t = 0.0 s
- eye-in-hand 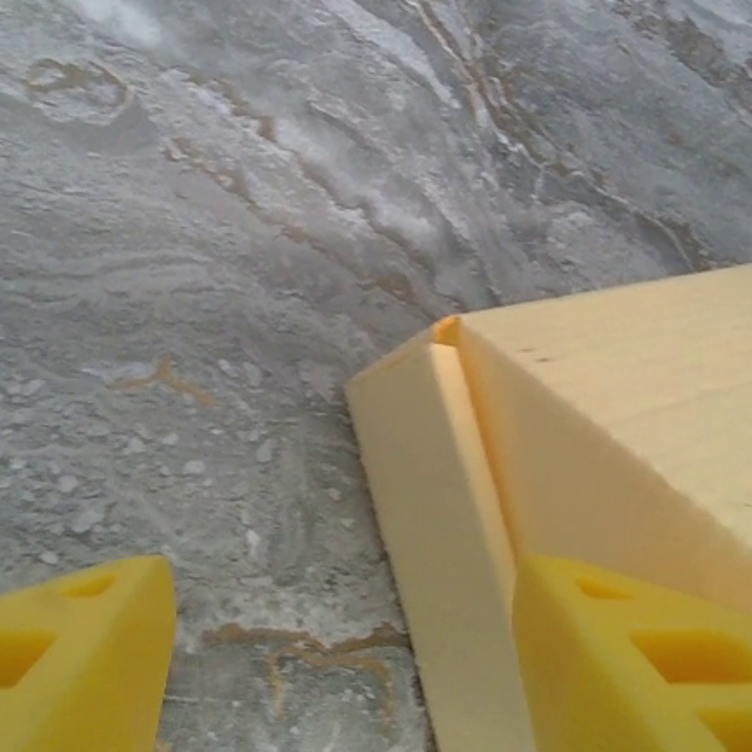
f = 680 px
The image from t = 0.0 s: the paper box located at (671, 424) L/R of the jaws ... right
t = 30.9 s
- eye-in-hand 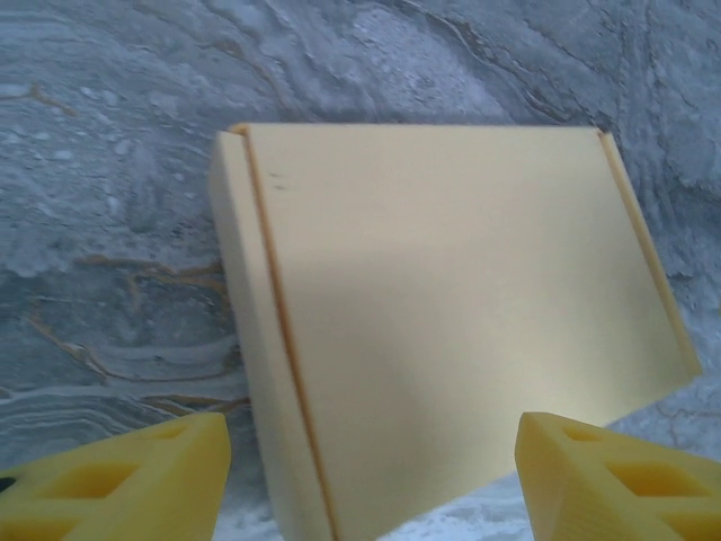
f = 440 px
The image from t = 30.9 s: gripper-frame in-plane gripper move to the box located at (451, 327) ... right 2.1 centimetres and up 0.6 centimetres
